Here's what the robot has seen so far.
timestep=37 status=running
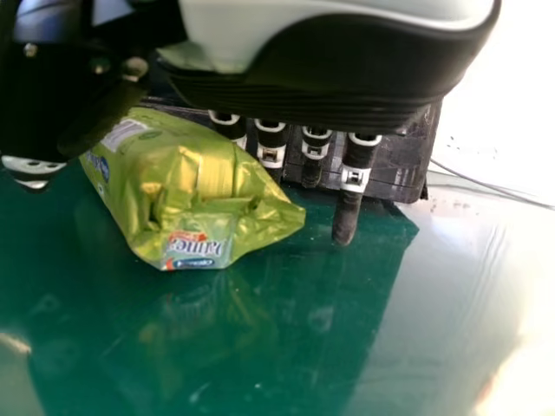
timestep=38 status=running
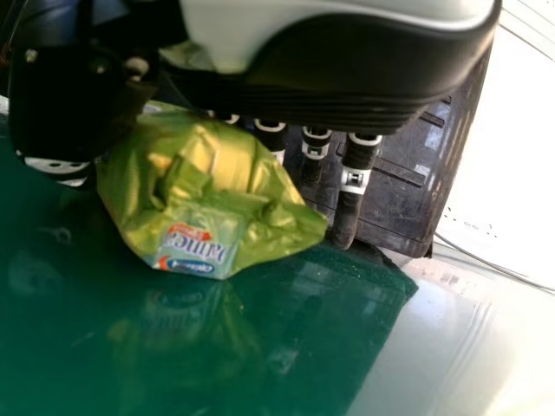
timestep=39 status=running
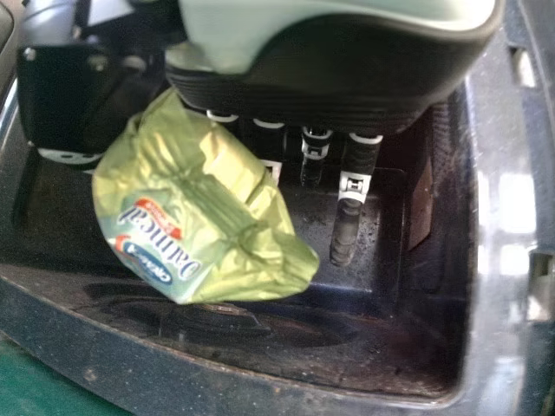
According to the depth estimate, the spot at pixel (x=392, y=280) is thirty-four centimetres from the camera.
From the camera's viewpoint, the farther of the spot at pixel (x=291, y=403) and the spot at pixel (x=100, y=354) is the spot at pixel (x=100, y=354).
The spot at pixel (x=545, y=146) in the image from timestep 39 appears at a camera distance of nine centimetres.
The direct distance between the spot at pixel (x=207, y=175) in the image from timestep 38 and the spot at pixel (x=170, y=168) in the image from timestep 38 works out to one centimetre.
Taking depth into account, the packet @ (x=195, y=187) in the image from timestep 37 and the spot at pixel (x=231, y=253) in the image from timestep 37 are three centimetres apart.
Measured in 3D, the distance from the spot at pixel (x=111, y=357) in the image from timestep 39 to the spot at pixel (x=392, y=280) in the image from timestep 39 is thirty centimetres.
